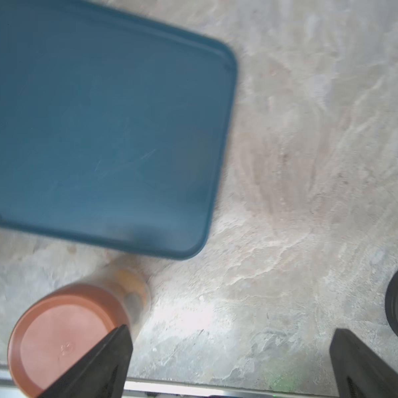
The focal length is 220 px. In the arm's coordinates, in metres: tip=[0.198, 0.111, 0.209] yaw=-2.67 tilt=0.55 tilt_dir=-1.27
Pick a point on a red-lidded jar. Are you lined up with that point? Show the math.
Red-lidded jar: pixel (59, 334)
Spot straight below the gripper: (215, 263)
Gap right in the picture: about -0.121 m
Gap up in the picture: about -0.032 m
Picture right, in the arm's axes = (cos(yaw), sin(yaw)) = (cos(-2.67), sin(-2.67)) = (-0.891, -0.454)
Picture up, in the arm's axes = (-sin(yaw), cos(yaw)) = (0.454, -0.891)
Move = gap right * picture right + gap up * picture up = -0.121 * (-0.891, -0.454) + (-0.032) * (0.454, -0.891) = (0.093, 0.083) m
Goal = tip + move = (0.198, 0.111) + (0.093, 0.083) = (0.291, 0.194) m
Distance to move = sqrt(0.093^2 + 0.083^2) = 0.125 m
Lined up (within 0.02 m)? 0.125 >= 0.02, so no
